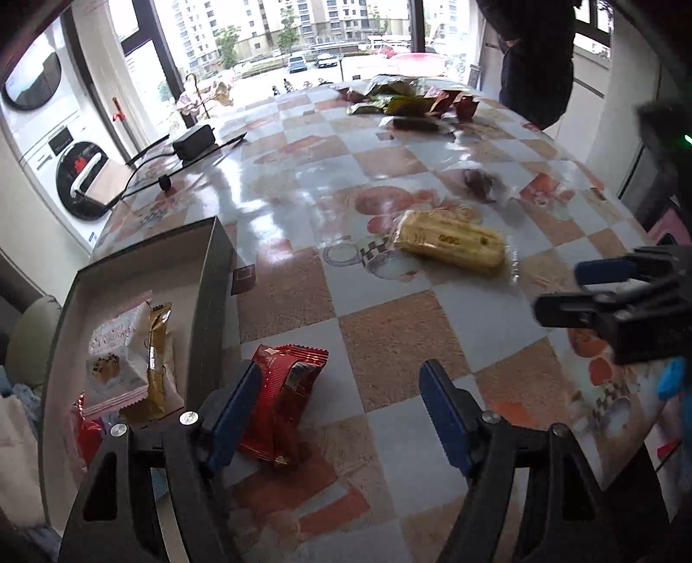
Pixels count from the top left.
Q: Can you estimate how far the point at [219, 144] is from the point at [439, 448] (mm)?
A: 477 mm
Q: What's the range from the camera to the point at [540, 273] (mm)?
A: 164 mm
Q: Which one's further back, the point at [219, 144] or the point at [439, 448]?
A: the point at [219, 144]
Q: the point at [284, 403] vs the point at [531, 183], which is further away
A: the point at [531, 183]
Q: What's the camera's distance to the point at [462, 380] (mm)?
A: 135 mm
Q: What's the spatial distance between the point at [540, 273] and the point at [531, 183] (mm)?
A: 135 mm
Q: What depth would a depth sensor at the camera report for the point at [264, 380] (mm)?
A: 130 mm
